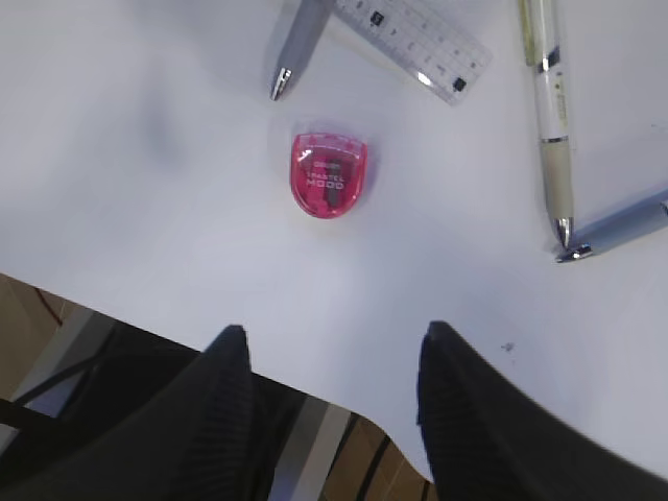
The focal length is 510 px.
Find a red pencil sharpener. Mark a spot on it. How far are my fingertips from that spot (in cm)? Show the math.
Where the fingertips would meet: at (331, 338), depth ≈ 12.1 cm
Red pencil sharpener: at (328, 169), depth ≈ 24.6 cm
Ahead = object depth - fingertip depth = 24.6 - 12.1 = 12.5 cm
Right of the fingertips ≈ -0.3 cm
Down from the fingertips ≈ -5.5 cm
Straight-line distance = √(ahead² + right² + down²) = √(12.5² + (-0.3)² + (-5.5)²) = 13.7 cm
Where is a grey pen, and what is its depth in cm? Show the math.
Pixel: (305, 36)
Edge pixels: (285, 43), (311, 54)
Span in the image = √((311 - 285)² + (54 - 43)²) = 28 px
True span ≈ 1.3 cm
Depth = focal length × true span / span in the image = 510 × 1.3 / 28 = 23.7 cm
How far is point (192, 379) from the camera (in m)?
0.091
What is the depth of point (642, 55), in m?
0.240
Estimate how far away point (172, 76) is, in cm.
25.9
